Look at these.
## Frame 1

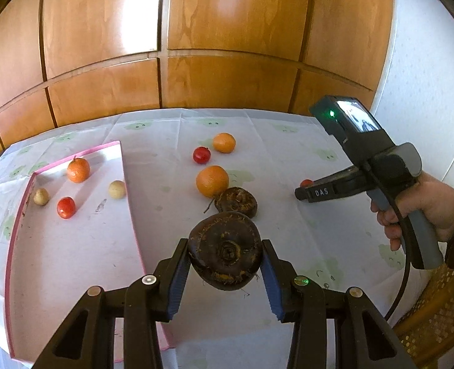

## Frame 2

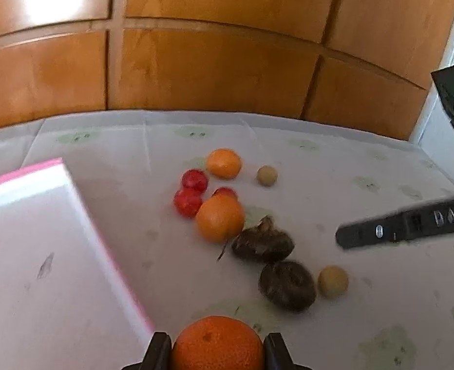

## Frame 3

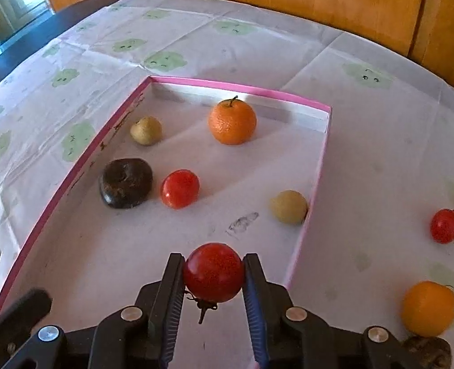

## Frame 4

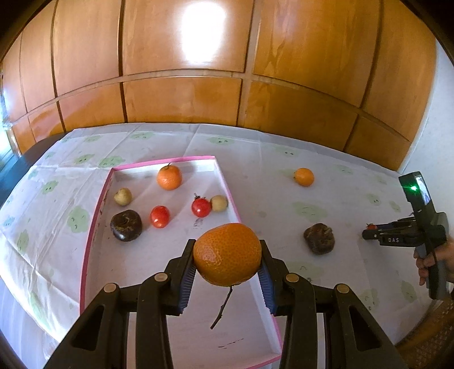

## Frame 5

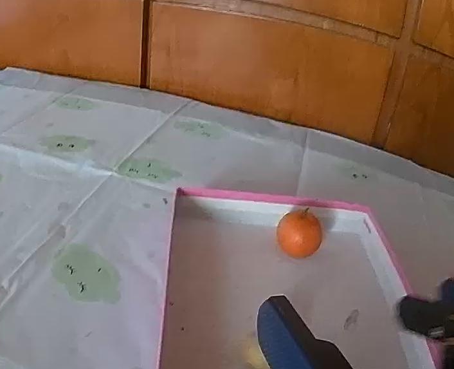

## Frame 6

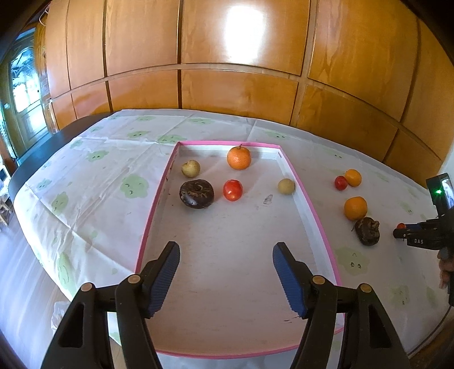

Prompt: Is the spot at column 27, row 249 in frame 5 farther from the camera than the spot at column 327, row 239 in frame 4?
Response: Yes.

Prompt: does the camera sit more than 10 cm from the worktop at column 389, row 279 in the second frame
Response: Yes.

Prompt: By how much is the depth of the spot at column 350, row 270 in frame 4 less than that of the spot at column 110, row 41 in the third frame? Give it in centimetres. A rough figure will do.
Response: 20 cm.

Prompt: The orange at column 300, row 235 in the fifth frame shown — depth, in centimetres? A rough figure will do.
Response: 31 cm.

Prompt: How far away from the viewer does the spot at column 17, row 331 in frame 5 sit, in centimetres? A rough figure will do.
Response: 22 cm.

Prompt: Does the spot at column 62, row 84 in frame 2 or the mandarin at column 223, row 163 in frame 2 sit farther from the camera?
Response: The spot at column 62, row 84 in frame 2.

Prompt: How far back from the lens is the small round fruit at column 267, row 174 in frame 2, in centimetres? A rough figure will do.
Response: 35 cm.

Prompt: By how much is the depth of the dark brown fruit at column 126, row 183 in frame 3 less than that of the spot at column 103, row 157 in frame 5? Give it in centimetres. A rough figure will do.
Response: 22 cm.

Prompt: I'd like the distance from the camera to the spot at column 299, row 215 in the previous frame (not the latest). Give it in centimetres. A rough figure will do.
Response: 32 cm.

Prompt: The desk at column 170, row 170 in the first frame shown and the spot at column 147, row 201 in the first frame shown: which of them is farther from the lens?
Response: The desk at column 170, row 170 in the first frame shown.

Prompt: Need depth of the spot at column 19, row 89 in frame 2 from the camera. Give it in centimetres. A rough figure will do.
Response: 40 cm.

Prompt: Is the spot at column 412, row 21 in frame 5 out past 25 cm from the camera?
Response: Yes.

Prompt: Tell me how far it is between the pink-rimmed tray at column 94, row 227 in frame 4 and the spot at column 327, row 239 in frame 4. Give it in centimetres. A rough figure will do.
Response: 31 cm.

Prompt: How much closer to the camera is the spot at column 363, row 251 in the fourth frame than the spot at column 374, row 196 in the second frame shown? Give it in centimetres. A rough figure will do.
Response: 18 cm.

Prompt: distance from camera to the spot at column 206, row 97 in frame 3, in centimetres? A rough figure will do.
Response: 26 cm.

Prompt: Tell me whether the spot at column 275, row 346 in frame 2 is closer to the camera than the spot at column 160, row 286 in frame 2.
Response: Yes.

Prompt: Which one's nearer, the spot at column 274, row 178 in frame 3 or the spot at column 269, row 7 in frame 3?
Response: The spot at column 274, row 178 in frame 3.

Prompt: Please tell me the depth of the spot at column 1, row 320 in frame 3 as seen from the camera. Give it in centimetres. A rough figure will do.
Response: 9 cm.

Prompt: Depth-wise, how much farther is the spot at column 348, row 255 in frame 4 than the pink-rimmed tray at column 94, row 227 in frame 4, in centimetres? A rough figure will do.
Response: 4 cm.

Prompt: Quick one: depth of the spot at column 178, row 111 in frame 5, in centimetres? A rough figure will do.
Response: 54 cm.

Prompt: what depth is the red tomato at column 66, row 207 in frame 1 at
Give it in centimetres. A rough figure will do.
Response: 17 cm.

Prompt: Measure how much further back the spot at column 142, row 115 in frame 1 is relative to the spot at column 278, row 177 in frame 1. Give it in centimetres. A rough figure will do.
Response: 13 cm.

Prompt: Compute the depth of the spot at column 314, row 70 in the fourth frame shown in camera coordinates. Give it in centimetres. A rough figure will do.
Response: 34 cm.

